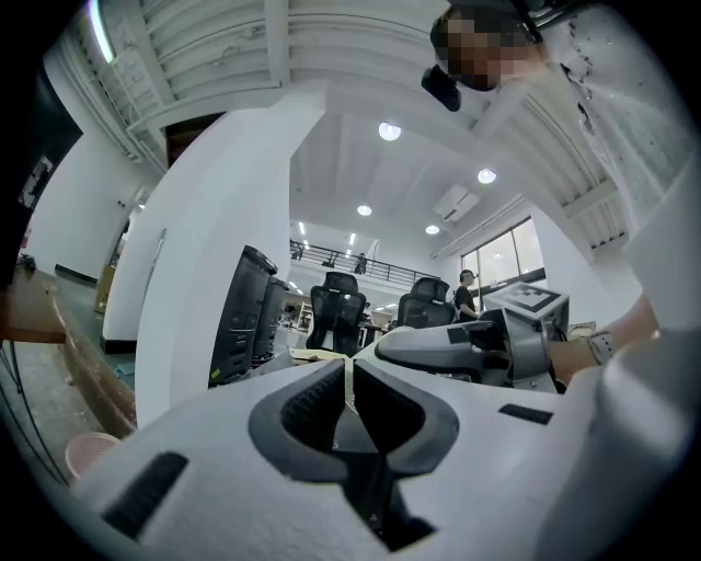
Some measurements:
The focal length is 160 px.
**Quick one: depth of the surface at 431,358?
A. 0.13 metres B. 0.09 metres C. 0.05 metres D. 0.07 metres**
A.

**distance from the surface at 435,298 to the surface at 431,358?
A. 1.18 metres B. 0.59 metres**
A.

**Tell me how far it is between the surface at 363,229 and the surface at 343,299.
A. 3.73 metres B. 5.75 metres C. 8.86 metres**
B.

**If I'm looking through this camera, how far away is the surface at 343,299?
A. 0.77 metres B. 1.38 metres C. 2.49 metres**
B.

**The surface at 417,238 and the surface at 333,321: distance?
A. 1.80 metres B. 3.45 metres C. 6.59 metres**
C.

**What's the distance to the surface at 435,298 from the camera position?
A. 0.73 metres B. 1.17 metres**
B.

